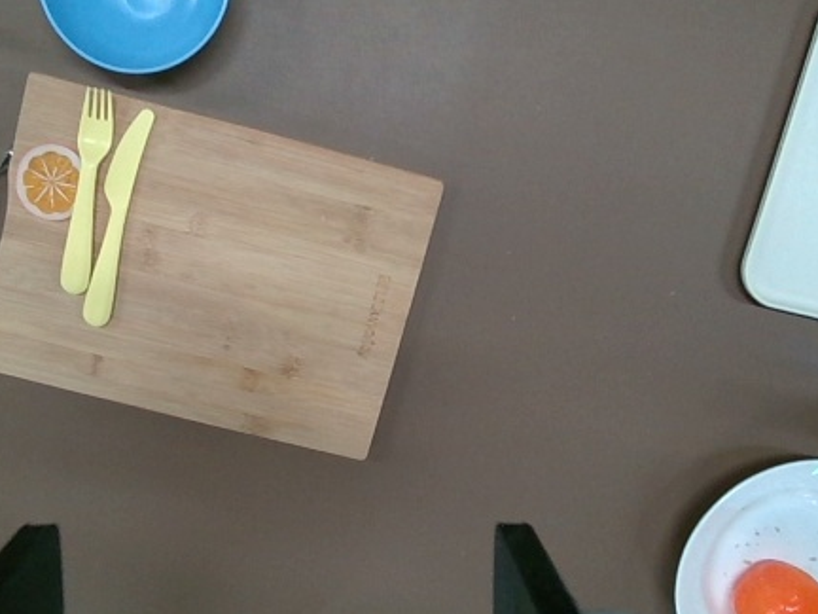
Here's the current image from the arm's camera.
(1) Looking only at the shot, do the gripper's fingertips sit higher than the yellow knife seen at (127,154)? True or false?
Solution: false
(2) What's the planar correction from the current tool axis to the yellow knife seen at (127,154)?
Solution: left by 14.3 cm; up by 10.9 cm
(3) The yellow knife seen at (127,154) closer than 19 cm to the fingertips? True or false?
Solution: false
